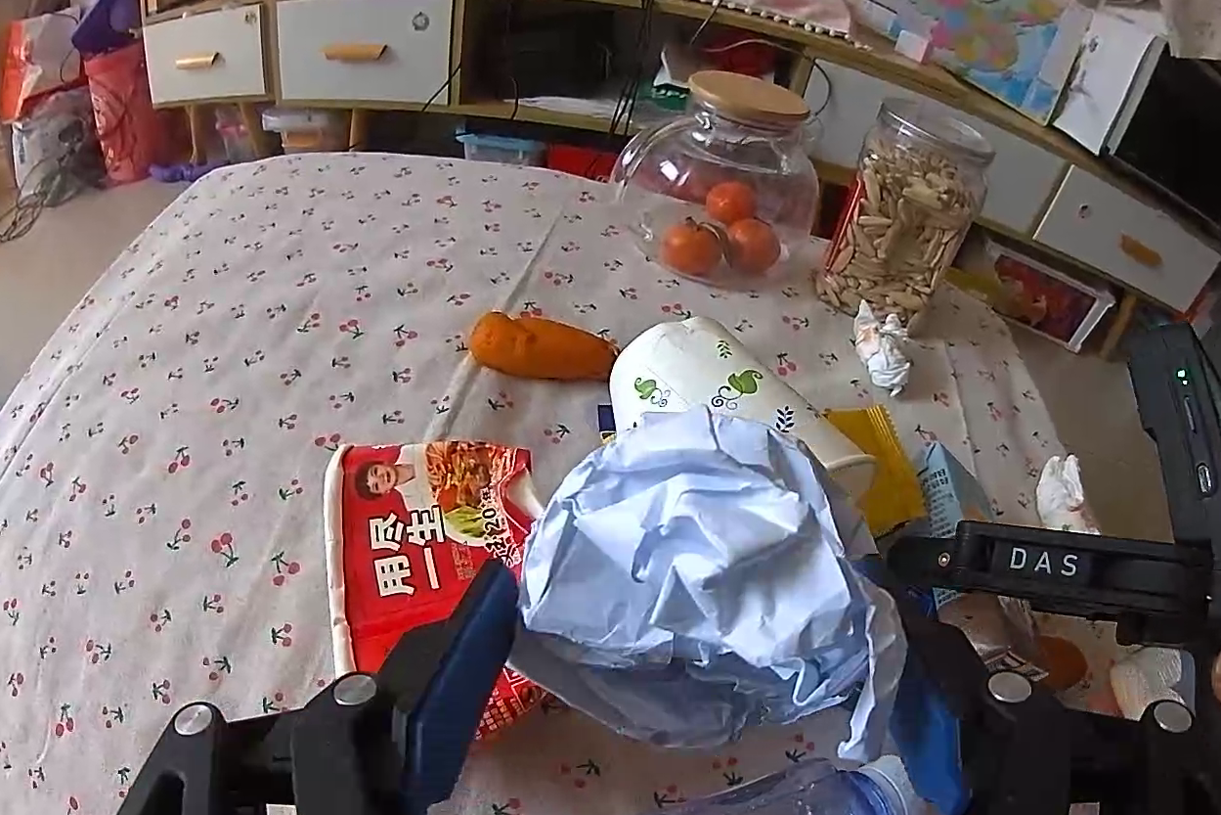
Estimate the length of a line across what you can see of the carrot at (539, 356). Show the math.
Real size ≈ 3.4 cm
Endpoints: (534, 380), (548, 318)
Size in pixels = √((548 - 534)² + (380 - 318)²) = 64 px
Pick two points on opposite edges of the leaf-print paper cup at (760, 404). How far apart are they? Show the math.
Real size ≈ 8.4 cm
Endpoints: (616, 361), (838, 428)
Size in pixels = √((838 - 616)² + (428 - 361)²) = 232 px
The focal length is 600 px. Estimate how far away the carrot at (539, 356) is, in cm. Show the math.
Depth = focal length · real size / size in pixels = 600 · 3.4 / 64 = 31.9 cm
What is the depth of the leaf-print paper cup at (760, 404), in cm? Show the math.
Depth = focal length · real size / size in pixels = 600 · 8.4 / 232 = 21.7 cm
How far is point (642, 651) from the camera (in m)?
0.098
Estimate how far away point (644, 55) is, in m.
0.867
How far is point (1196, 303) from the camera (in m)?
0.975
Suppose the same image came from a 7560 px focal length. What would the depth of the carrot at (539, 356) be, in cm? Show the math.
Depth = focal length · real size / size in pixels = 7560 · 3.4 / 64 = 401.6 cm
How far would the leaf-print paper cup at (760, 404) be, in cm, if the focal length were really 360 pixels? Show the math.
Depth = focal length · real size / size in pixels = 360 · 8.4 / 232 = 13.0 cm
